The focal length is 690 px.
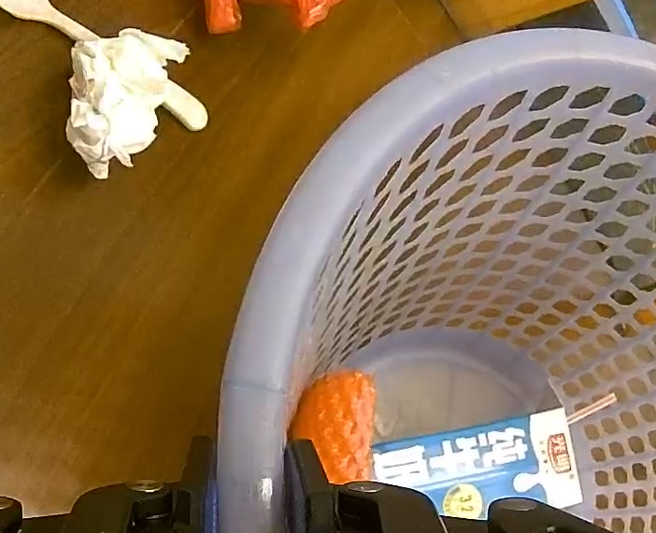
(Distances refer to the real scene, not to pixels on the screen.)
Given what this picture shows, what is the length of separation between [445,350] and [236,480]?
0.655 ft

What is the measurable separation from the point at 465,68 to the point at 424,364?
17.1 cm

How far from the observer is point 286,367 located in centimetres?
12.1

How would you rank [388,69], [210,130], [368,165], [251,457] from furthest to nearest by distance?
[388,69] > [210,130] > [368,165] > [251,457]

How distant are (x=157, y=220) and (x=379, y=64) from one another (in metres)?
0.221

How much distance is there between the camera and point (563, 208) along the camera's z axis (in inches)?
9.22

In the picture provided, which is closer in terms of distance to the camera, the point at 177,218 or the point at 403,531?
the point at 403,531

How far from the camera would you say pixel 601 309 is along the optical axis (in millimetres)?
273

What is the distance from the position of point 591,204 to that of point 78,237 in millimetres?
190

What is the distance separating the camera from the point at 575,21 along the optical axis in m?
0.796

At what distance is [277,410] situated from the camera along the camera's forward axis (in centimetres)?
11.8

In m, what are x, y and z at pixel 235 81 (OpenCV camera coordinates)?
(-0.045, -0.093, 0.344)

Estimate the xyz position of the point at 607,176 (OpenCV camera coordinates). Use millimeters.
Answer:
(94, -30, 222)

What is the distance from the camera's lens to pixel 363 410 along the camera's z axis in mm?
267

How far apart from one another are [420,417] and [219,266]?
4.37 inches

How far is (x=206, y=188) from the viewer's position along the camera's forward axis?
1.042 feet

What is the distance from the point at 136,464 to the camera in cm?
26.4

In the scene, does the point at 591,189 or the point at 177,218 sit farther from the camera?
the point at 177,218

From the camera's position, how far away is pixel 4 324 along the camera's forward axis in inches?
9.18

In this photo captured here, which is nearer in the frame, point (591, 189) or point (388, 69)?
point (591, 189)

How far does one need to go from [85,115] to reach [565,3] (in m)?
0.403

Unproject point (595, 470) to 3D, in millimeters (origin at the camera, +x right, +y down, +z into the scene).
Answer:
(124, 90, 295)

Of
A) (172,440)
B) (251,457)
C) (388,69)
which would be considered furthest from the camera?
(388,69)
